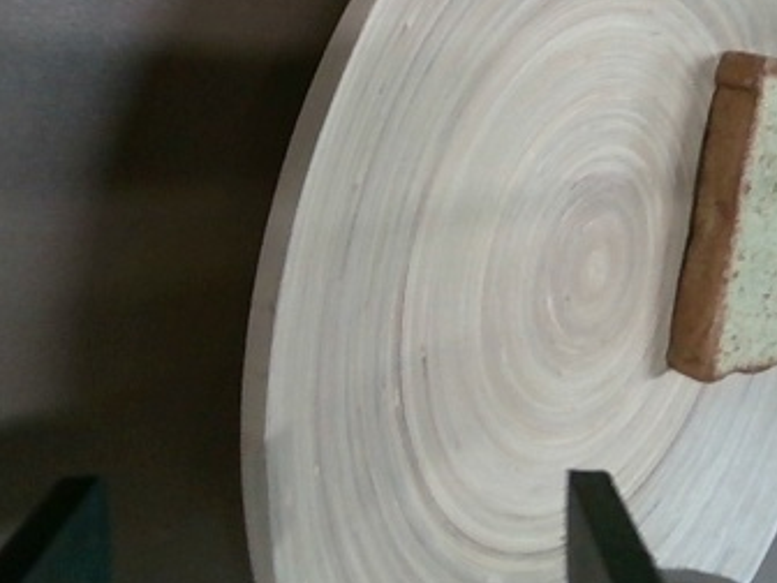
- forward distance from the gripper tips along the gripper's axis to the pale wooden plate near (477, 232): 86 mm
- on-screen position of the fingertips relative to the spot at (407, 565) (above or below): above
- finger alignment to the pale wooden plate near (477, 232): 33 mm right; 36 mm up
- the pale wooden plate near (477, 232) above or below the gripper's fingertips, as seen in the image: above
